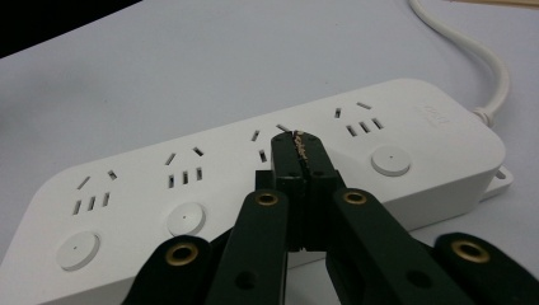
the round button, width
1.4cm
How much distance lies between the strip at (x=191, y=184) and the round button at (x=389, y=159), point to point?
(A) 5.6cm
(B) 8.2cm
(B) 8.2cm
